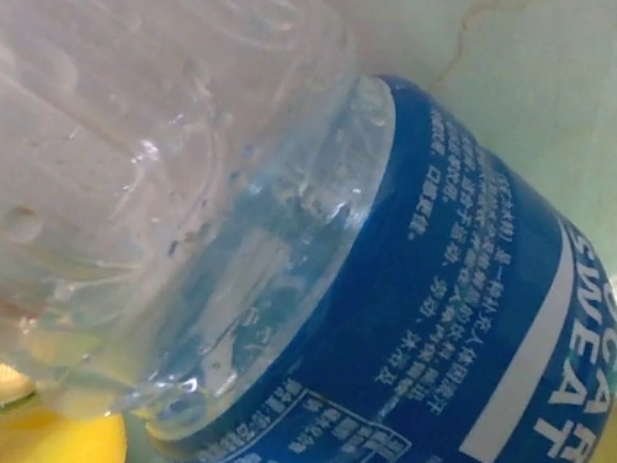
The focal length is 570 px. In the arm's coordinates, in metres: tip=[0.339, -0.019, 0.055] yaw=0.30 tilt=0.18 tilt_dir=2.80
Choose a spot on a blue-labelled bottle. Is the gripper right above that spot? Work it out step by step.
Blue-labelled bottle: at (156, 197)
Going straight down, the gripper lands at: (354, 423)
Offset right in the image ~ -0.026 m
Offset up in the image ~ 0.041 m
Image right, in the arm's axes = (cos(yaw), sin(yaw)) = (cos(0.30), sin(0.30)) = (0.955, 0.296)
Image up, in the arm's axes = (-sin(yaw), cos(yaw)) = (-0.296, 0.955)
Move = offset right * image right + offset up * image up = -0.026 * (0.955, 0.296) + 0.041 * (-0.296, 0.955) = (-0.037, 0.031) m
Target = tip + move = (0.339, -0.019) + (-0.037, 0.031) = (0.302, 0.012) m
Length of the move = sqrt((-0.037)**2 + 0.031**2) = 0.048 m
Lined up (within 0.02 m)? 0.048 >= 0.02, so no
